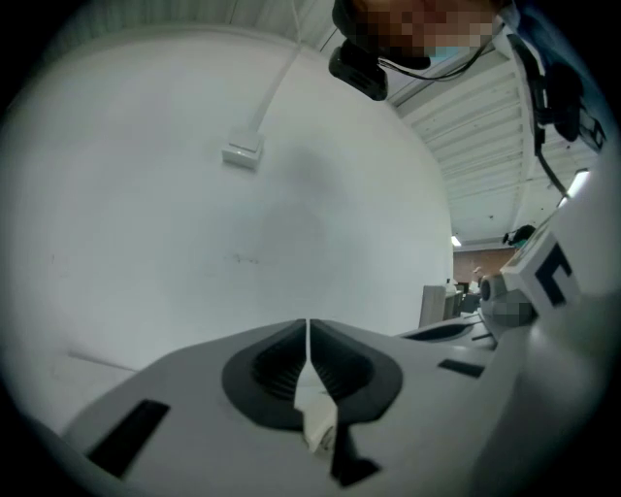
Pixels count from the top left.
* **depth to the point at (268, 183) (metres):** 0.347
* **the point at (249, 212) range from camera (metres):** 0.322
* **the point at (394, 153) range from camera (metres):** 0.700
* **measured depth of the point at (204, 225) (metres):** 0.273
